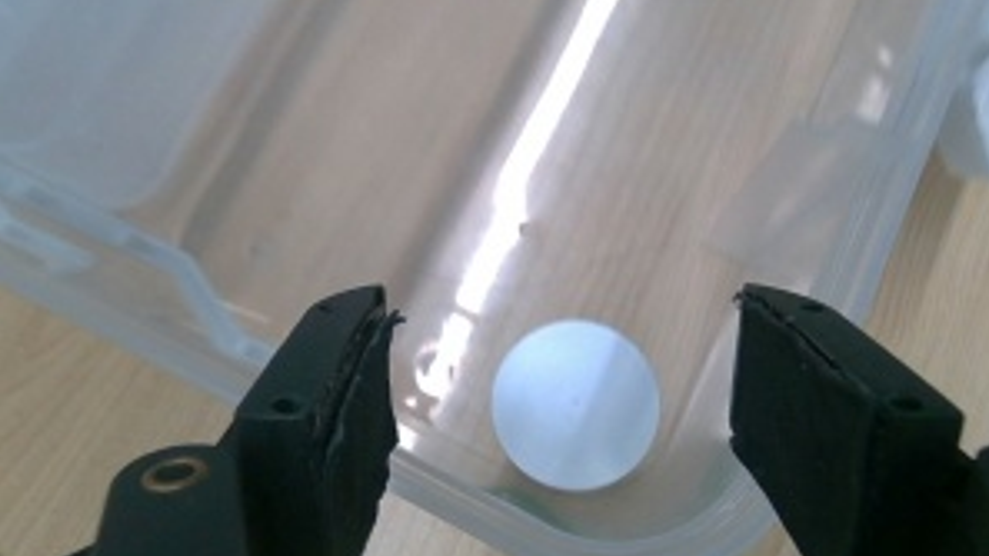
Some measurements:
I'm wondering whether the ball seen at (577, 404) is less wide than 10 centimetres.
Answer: Yes
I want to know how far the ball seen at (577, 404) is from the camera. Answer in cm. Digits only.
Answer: 22.3
